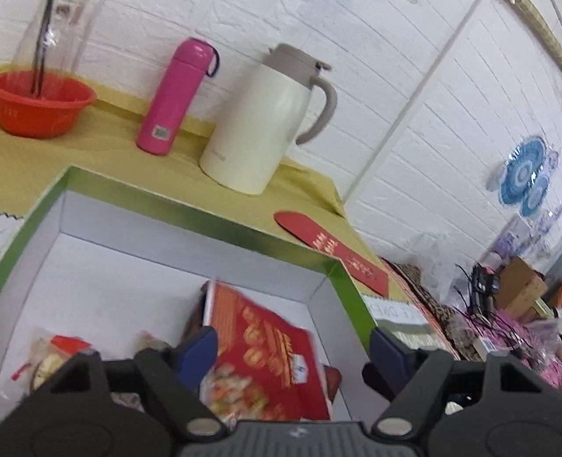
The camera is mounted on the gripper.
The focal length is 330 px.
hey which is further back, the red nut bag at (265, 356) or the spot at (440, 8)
The spot at (440, 8), by depth.
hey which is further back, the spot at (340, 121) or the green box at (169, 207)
The spot at (340, 121), by depth.
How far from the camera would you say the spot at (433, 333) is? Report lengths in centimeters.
Maybe 46.6 centimeters.
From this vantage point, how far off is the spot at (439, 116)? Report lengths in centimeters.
Looks like 73.0 centimeters.
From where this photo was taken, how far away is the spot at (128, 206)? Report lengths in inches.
The depth is 9.9 inches.
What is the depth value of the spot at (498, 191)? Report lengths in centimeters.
Around 98.5 centimeters.
